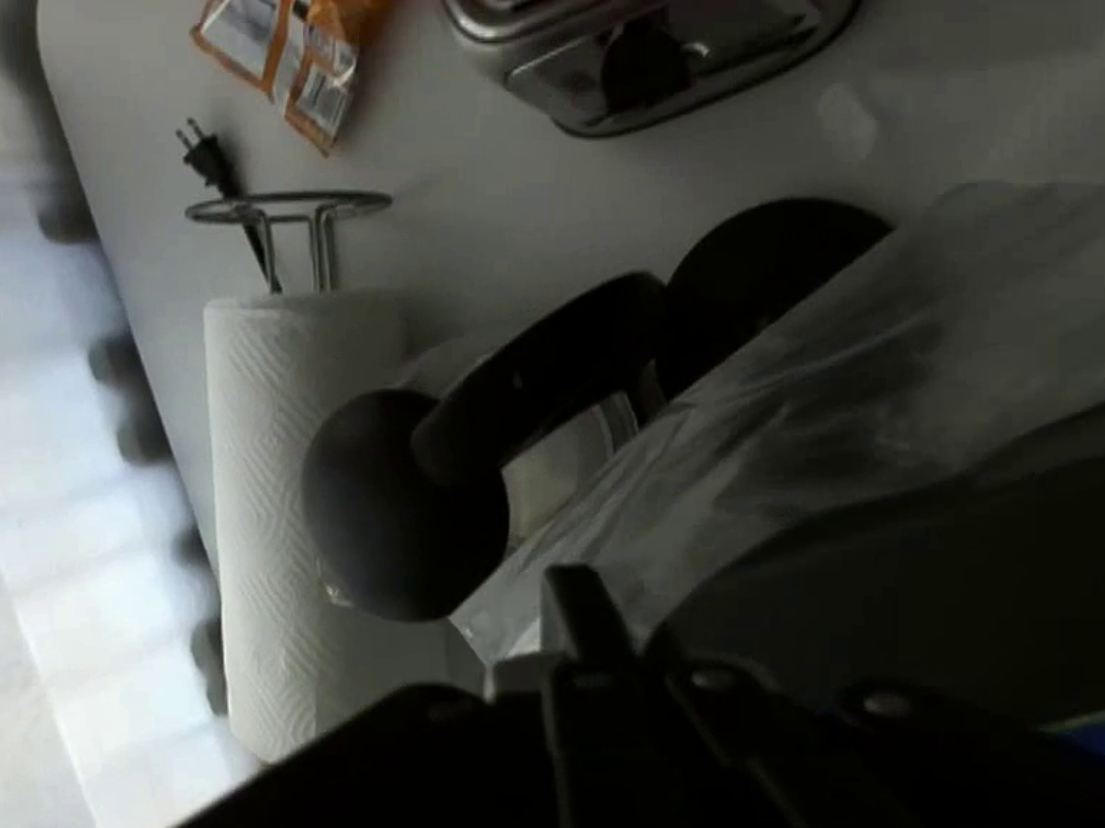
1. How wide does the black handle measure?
4.4 centimetres or so.
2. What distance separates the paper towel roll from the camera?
61.7 centimetres from the camera.
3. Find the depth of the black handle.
Around 48.5 centimetres.
